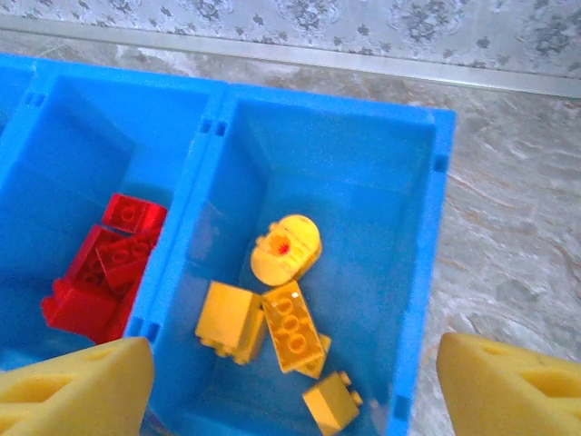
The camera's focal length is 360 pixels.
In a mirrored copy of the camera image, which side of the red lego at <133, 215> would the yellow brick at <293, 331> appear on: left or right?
left
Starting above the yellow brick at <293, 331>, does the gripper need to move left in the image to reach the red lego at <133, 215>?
yes
